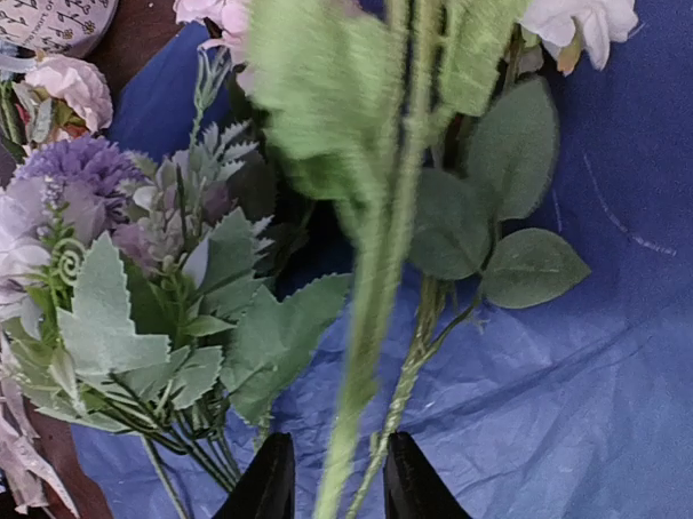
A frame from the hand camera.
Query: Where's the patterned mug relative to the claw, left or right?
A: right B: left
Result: B: left
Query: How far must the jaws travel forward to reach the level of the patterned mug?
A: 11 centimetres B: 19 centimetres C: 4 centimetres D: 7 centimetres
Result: B: 19 centimetres
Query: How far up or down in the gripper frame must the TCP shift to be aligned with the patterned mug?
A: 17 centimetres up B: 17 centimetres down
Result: A: 17 centimetres up
